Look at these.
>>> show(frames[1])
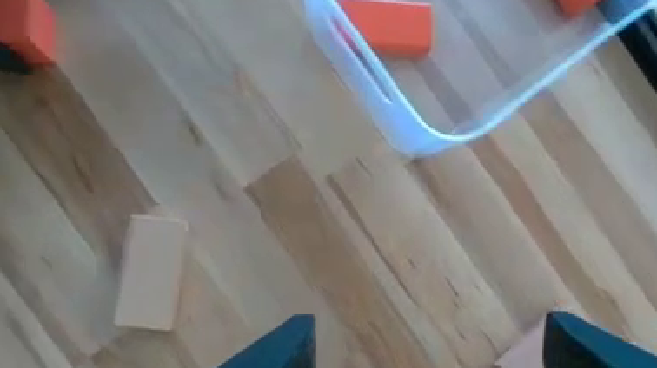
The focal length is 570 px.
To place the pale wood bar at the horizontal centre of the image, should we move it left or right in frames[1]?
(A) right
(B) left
A
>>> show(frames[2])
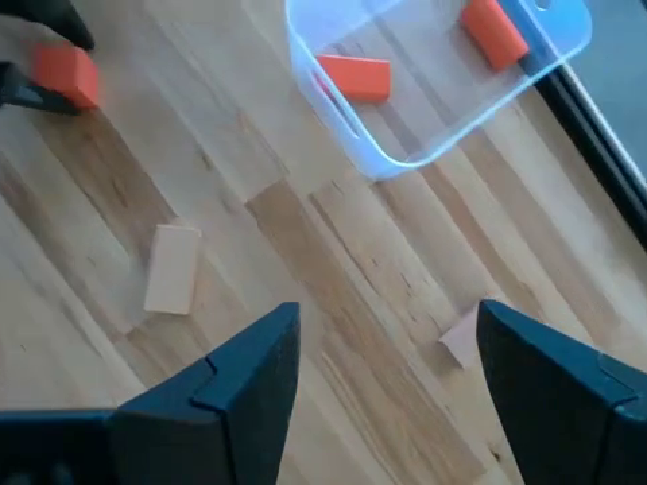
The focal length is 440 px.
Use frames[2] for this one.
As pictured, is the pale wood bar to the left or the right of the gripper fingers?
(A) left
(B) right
A
